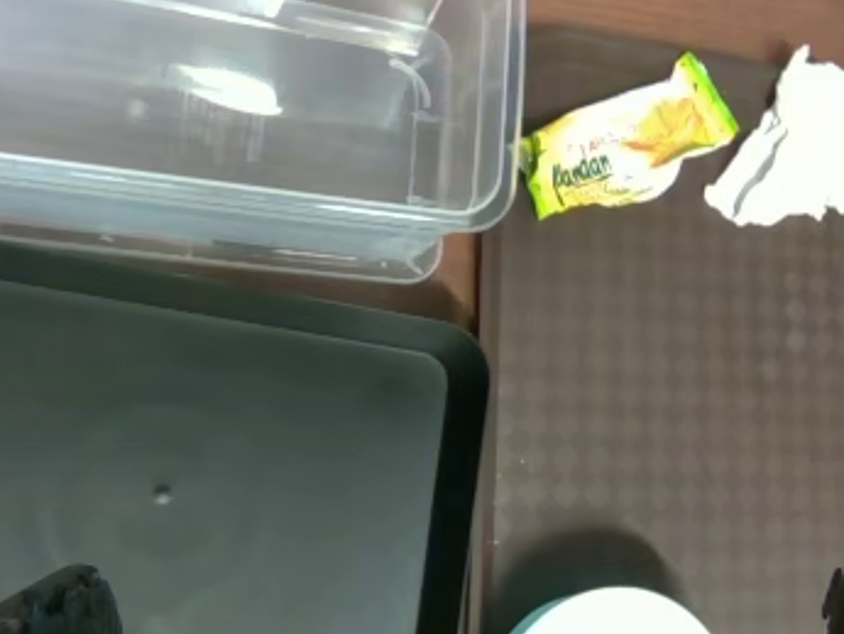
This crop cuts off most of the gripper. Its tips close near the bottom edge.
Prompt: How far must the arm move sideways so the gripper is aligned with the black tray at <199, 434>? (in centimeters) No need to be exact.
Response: 12 cm left

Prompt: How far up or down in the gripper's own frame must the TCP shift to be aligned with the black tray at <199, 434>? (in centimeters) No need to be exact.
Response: 13 cm down

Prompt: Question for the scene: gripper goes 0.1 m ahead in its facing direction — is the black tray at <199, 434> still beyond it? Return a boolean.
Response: True

